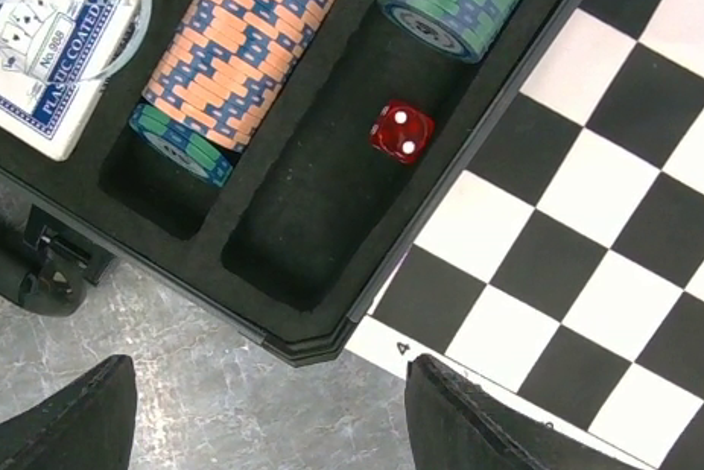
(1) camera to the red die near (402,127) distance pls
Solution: about 23.0 centimetres
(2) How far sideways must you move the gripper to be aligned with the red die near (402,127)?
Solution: right 4.5 centimetres
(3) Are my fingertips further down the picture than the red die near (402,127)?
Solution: yes
